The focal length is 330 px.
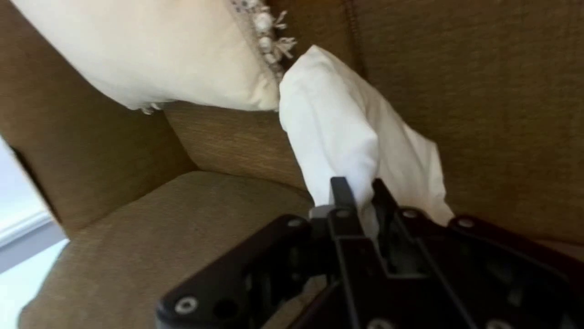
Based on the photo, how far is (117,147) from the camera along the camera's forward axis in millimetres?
699

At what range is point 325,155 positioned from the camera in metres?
0.187

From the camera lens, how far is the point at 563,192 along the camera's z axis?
0.225m

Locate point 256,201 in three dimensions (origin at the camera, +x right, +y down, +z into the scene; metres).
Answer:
(-0.053, 0.050, 0.469)

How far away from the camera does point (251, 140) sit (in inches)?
18.78

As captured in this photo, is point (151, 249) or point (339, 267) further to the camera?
point (151, 249)

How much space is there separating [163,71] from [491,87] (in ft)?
0.849

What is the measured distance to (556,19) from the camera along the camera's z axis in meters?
0.183

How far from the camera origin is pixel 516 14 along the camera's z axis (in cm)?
19.4

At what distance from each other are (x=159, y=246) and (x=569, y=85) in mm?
482

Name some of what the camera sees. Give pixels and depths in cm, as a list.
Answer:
- tissue (342, 130): 18.3 cm

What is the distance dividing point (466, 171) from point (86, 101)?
68.1cm

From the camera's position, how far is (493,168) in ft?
0.822

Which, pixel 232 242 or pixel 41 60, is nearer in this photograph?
pixel 232 242

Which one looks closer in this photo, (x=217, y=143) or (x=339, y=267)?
(x=339, y=267)

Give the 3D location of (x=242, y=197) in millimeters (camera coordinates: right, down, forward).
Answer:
(-77, 47, 491)

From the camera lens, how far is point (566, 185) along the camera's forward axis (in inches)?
8.72

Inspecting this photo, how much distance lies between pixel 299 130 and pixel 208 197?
377mm
